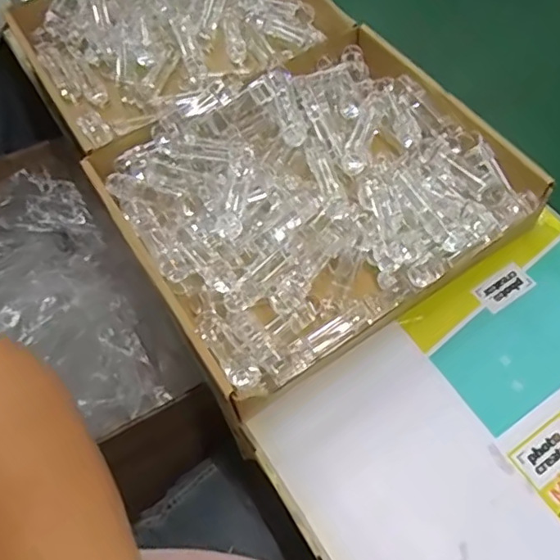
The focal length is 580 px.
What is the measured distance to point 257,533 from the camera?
532 millimetres

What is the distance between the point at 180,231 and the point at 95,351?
24.6 centimetres

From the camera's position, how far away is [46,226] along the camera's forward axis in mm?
700

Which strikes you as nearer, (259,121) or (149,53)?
(259,121)

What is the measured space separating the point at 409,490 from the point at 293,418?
100 millimetres

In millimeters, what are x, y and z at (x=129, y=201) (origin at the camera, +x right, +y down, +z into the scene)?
(-135, -71, 530)

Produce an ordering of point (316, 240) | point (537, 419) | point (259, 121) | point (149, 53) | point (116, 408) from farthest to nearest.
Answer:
1. point (116, 408)
2. point (149, 53)
3. point (259, 121)
4. point (316, 240)
5. point (537, 419)

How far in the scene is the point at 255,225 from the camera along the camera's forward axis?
476 millimetres

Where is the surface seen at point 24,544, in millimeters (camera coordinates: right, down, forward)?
(-115, 120, 279)

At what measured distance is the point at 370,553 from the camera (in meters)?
0.404

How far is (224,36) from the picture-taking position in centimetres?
65.9

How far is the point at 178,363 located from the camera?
2.413 ft

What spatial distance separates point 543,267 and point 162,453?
15.91 inches

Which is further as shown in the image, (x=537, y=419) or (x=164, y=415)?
(x=164, y=415)

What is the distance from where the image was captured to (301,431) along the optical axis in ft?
1.473

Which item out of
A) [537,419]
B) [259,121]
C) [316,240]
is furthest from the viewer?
[259,121]

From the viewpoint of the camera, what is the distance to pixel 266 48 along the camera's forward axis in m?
0.653

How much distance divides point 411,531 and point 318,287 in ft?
0.626

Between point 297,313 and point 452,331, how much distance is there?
0.127 metres

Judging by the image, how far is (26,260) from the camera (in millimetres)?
703

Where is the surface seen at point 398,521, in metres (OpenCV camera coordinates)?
(0.084, 0.169, 0.410)

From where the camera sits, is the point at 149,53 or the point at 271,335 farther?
the point at 149,53

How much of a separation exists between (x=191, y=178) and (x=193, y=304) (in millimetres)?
124
